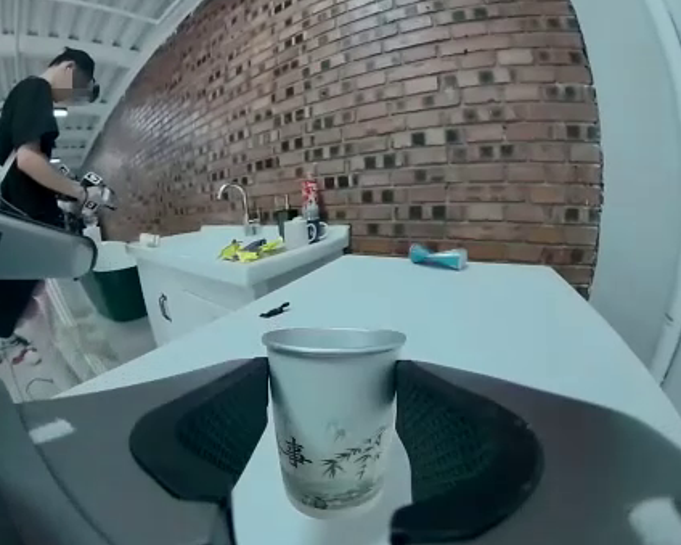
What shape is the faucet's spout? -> Curved, like an arch.
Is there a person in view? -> Yes, a person in dark clothes is standing at the left.
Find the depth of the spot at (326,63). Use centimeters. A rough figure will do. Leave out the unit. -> 74
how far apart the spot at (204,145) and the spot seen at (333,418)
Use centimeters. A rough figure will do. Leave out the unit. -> 159
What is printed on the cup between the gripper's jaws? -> Leafy plant designs and a dark written character.
